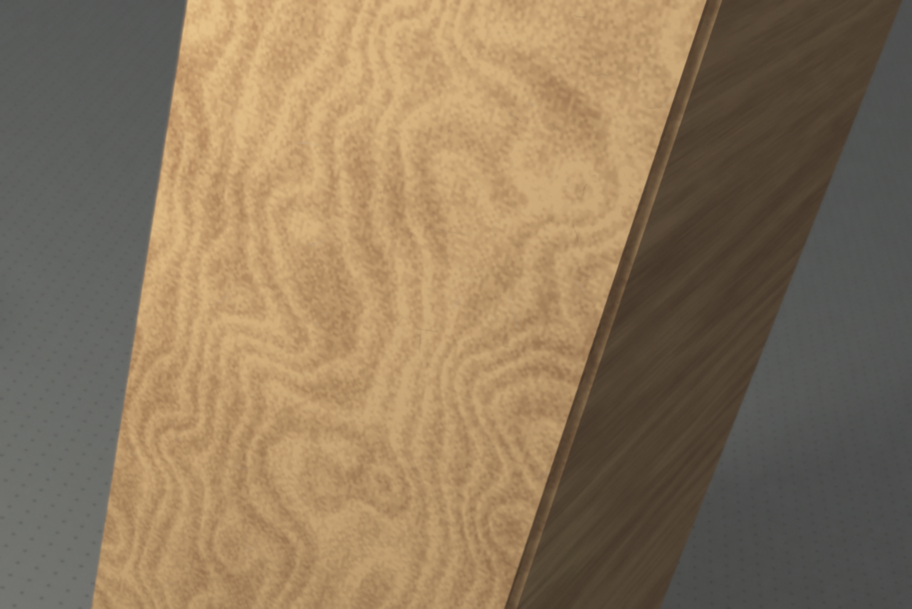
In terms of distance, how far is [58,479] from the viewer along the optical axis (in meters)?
1.018

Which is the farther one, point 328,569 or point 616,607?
point 616,607

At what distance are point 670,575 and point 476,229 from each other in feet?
1.323

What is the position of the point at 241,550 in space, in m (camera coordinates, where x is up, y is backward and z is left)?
(-0.100, -0.622, 0.087)

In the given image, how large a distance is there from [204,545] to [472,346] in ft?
0.562

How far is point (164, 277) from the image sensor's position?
59.3 centimetres

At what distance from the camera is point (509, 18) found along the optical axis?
48.2 centimetres

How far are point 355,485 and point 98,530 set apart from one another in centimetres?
45.5

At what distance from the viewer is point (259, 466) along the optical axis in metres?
0.601

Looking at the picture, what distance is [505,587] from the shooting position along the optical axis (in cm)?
55.9

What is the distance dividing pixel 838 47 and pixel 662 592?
36.0 centimetres

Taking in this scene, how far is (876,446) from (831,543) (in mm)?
172

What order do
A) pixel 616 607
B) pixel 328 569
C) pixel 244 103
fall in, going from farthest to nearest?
pixel 616 607 → pixel 328 569 → pixel 244 103

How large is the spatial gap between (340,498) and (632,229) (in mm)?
171

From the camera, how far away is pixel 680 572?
1.093m

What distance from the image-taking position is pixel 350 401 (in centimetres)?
56.6

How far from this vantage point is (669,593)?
1069 mm

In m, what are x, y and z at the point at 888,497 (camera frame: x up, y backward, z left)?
(-0.157, -1.246, -0.353)

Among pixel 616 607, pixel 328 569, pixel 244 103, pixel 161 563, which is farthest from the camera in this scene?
pixel 616 607

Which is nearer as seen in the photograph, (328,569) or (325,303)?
(325,303)

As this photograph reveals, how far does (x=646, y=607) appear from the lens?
83.4 centimetres

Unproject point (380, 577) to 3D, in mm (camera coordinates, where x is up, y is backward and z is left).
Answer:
(-105, -588, 29)
